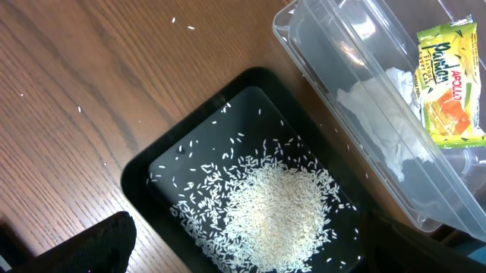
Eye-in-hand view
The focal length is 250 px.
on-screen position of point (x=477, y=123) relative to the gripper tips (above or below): above
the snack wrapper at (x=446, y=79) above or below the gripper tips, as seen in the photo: above
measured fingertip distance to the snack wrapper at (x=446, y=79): 28.3cm
